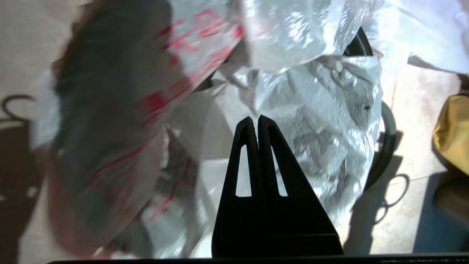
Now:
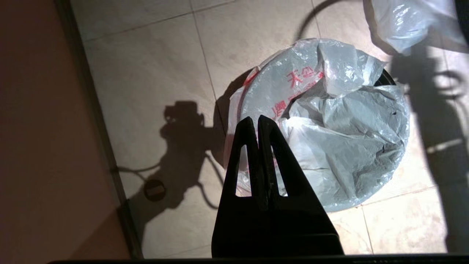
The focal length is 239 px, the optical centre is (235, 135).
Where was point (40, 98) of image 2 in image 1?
out of view
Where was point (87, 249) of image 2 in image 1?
out of view
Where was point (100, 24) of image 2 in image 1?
out of view
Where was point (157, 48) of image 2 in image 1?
out of view
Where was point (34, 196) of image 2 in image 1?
out of view
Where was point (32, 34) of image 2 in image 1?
out of view
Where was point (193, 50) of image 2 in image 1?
out of view
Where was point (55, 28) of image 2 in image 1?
out of view
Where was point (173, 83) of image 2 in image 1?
out of view
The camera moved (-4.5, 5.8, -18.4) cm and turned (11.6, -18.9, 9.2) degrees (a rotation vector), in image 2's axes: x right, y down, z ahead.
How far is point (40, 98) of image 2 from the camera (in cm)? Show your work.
In image 1: out of view, so can't triangulate
Estimated depth: about 45.5 cm
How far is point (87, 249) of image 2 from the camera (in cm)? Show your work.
In image 1: out of view, so can't triangulate
Estimated depth: about 46.2 cm
